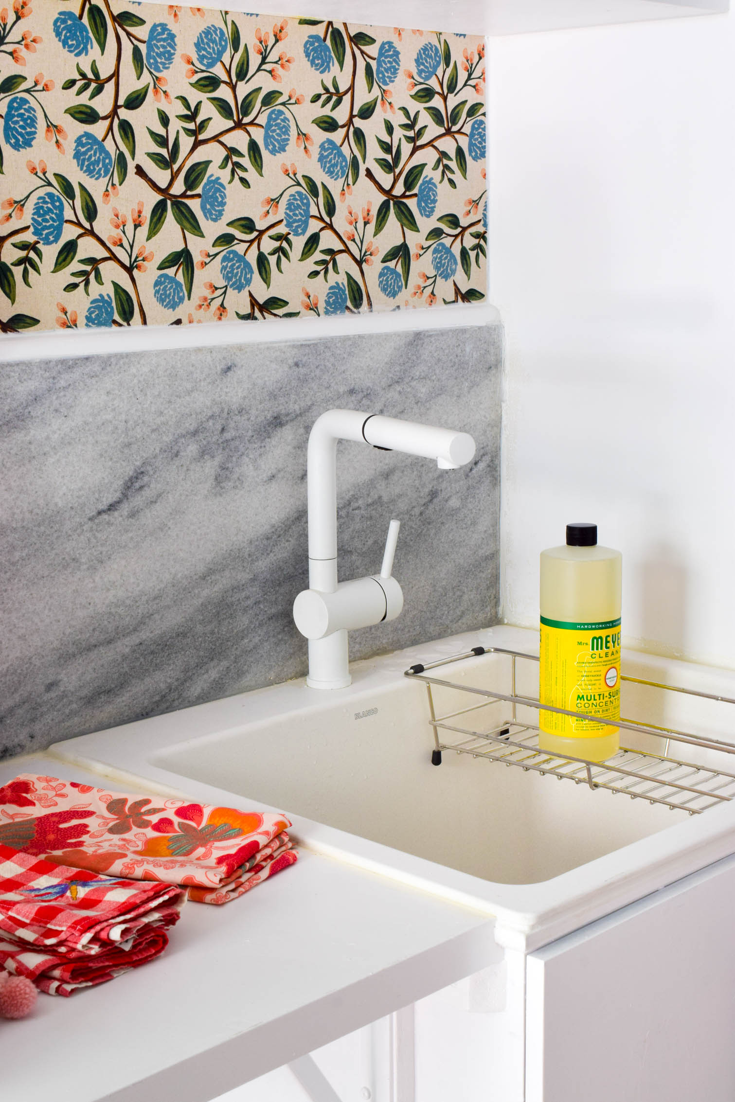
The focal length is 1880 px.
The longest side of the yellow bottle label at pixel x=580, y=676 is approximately 0.12 m.
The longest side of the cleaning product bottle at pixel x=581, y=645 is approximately 0.25 m.
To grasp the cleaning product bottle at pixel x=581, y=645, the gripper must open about 0.08 m.
